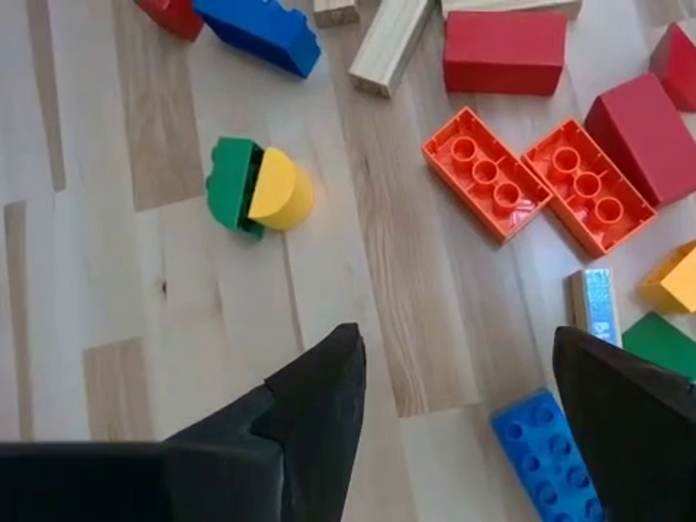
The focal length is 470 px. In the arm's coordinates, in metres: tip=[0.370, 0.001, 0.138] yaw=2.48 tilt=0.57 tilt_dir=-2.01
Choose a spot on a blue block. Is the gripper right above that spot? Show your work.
Blue block: at (529, 425)
Going straight down, the gripper lands at: (478, 353)
Gap right in the image ≈ 0.024 m
Gap up in the image ≈ -0.034 m
Image right, in the arm's axes = (cos(yaw), sin(yaw)) = (cos(2.48), sin(2.48)) = (-0.789, 0.614)
Image up, in the arm's axes = (-sin(yaw), cos(yaw)) = (-0.614, -0.789)
Move = gap right × image right + gap up × image up = 0.024 × (-0.789, 0.614) + (-0.034) × (-0.614, -0.789) = (0.002, 0.042) m
Goal = tip + move = (0.370, 0.001) + (0.002, 0.042) = (0.372, 0.043) m
Distance to move = √(0.002² + 0.042²) = 0.042 m
Lined up (within 0.02 m)? 0.042 ≥ 0.02, so no
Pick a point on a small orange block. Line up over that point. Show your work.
Small orange block: at (490, 180)
Going straight down, the gripper lands at: (478, 353)
Gap right in the image ≈ 0.009 m
Gap up in the image ≈ 0.088 m
Image right, in the arm's axes = (cos(yaw), sin(yaw)) = (cos(2.48), sin(2.48)) = (-0.789, 0.614)
Image up, in the arm's axes = (-sin(yaw), cos(yaw)) = (-0.614, -0.789)
Move = gap right × image right + gap up × image up = 0.009 × (-0.789, 0.614) + 0.088 × (-0.614, -0.789) = (-0.061, -0.064) m
Goal = tip + move = (0.370, 0.001) + (-0.061, -0.064) = (0.309, -0.063) m
Distance to move = √((-0.061)² + (-0.064)²) = 0.088 m
Lined up before the move (within 0.02 m)? 0.088 ≥ 0.02, so no
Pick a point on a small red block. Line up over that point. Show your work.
Small red block: at (503, 44)
Going straight down, the gripper lands at: (478, 353)
Gap right in the image ≈ 0.017 m
Gap up in the image ≈ 0.153 m
Image right, in the arm's axes = (cos(yaw), sin(yaw)) = (cos(2.48), sin(2.48)) = (-0.789, 0.614)
Image up, in the arm's axes = (-sin(yaw), cos(yaw)) = (-0.614, -0.789)
Move = gap right × image right + gap up × image up = 0.017 × (-0.789, 0.614) + 0.153 × (-0.614, -0.789) = (-0.107, -0.110) m
Goal = tip + move = (0.370, 0.001) + (-0.107, -0.110) = (0.263, -0.109) m
Distance to move = √((-0.107)² + (-0.110)²) = 0.153 m
Lined up before the move (within 0.02 m)? 0.153 ≥ 0.02, so no
